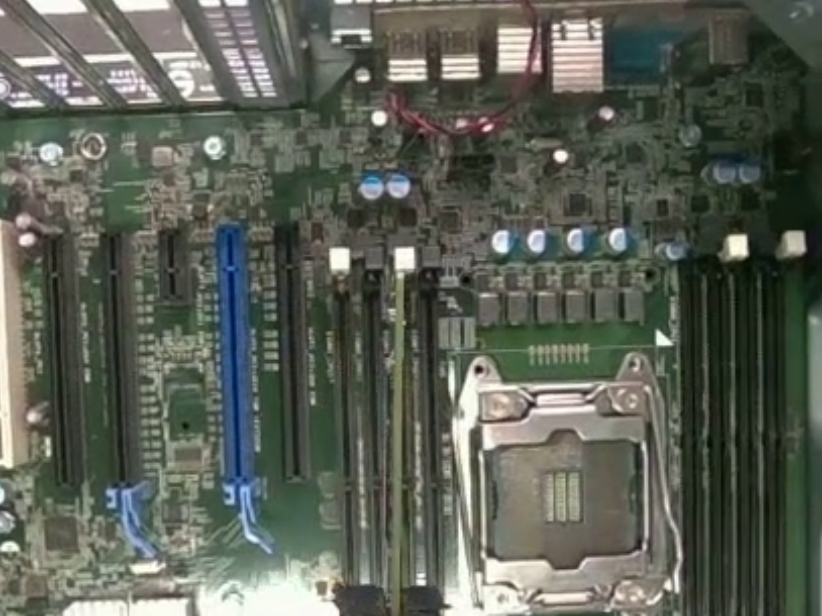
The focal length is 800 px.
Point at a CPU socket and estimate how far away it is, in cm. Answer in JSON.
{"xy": [568, 526], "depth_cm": 28.9}
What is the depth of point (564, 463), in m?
0.288
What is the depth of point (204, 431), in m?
0.289
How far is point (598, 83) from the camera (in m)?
0.256
